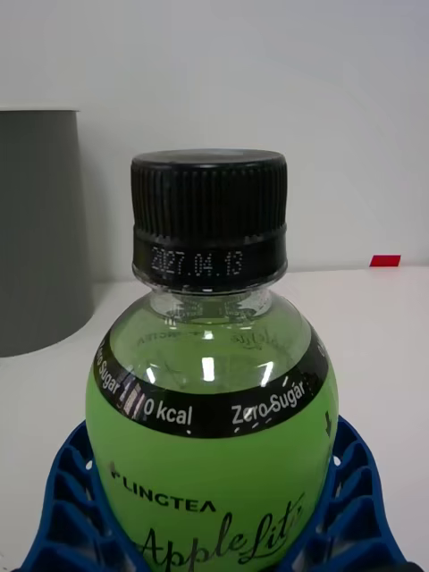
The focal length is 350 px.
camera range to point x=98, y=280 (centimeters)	51.1
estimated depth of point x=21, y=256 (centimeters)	31.5
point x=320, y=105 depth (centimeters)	42.2
